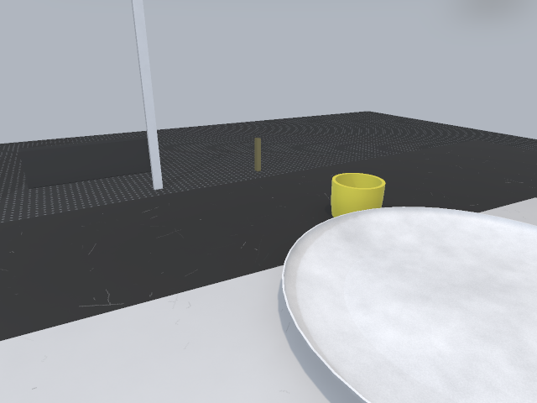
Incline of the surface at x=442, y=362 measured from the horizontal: 0°
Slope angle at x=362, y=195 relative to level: 90°
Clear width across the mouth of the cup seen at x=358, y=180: 50 mm
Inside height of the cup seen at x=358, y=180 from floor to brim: 32 mm
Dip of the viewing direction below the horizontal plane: 22°
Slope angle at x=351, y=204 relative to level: 88°
